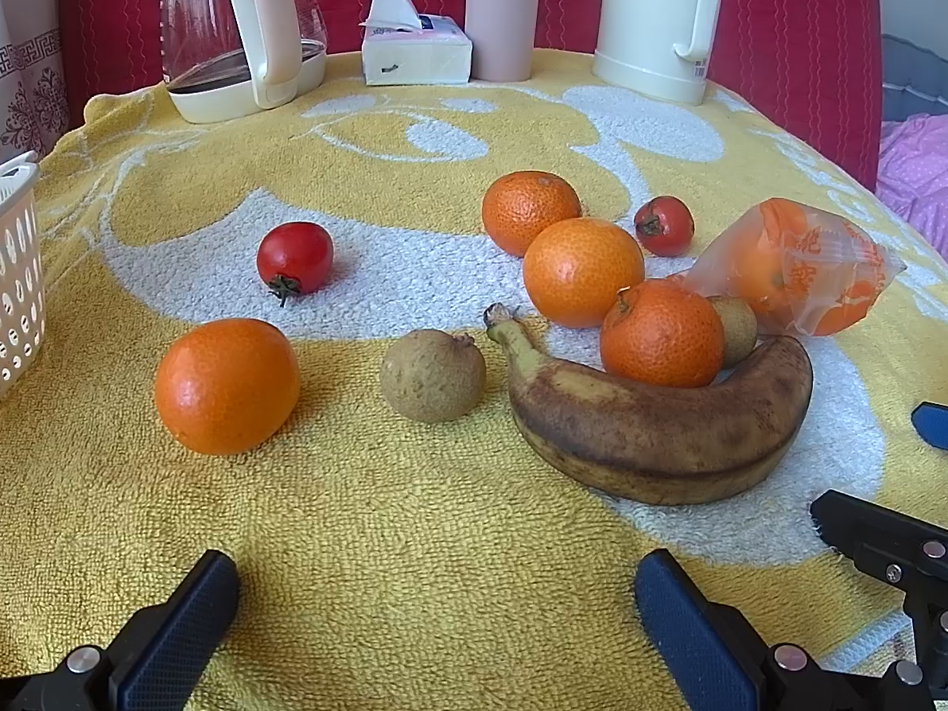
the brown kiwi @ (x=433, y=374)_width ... 29mm
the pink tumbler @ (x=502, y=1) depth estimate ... 302mm
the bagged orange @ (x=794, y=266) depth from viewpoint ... 117mm
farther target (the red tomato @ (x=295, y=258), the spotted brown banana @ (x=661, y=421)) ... the red tomato
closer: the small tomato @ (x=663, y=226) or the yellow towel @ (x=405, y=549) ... the yellow towel
